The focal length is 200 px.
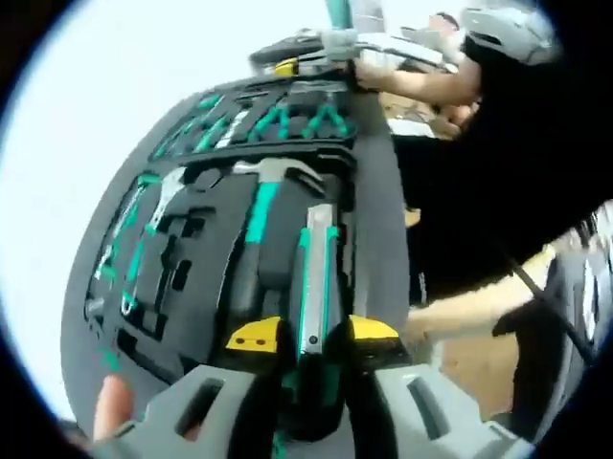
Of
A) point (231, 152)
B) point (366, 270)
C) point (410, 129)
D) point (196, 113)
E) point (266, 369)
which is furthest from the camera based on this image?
point (410, 129)

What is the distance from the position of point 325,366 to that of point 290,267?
79mm

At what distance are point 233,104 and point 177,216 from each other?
0.28 metres

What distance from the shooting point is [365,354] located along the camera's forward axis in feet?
0.23

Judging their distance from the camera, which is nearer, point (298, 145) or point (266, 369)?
point (266, 369)

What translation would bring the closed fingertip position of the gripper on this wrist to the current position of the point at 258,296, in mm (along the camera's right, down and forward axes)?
(-38, 2, 24)

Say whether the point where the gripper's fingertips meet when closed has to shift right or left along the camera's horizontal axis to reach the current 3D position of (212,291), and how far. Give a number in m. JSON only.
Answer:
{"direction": "left", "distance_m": 0.078}

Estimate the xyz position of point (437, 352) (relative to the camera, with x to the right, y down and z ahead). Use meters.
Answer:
(0.557, 0.542, 0.638)

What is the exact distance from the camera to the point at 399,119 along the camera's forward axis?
4.308ft

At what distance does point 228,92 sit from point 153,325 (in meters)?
0.51

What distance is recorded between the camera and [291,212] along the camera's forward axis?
179mm

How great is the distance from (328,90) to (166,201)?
13.32 inches

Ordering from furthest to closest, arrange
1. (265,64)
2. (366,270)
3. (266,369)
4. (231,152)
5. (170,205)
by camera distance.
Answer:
(265,64) → (231,152) → (170,205) → (366,270) → (266,369)

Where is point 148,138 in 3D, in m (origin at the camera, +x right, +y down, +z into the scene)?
(-0.451, -0.255, 0.389)

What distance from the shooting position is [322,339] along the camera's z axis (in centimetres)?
10.1

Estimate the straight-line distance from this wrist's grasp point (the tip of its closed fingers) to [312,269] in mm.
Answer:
26

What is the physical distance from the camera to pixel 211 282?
15.2 cm

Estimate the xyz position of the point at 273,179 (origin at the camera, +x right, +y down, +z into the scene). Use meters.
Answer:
(-0.038, -0.052, 0.204)

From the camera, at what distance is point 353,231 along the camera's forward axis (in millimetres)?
165

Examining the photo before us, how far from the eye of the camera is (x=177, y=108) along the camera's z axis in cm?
46.9

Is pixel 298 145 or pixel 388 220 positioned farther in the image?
pixel 298 145

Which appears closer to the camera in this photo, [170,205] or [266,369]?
[266,369]

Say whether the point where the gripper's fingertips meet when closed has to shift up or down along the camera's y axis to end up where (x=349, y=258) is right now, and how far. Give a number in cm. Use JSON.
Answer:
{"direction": "up", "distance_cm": 2.7}

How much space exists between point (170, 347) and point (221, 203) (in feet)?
0.50

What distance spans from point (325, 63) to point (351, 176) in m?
0.32

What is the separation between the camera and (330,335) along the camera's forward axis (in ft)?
0.34

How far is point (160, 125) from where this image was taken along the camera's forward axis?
41.6cm
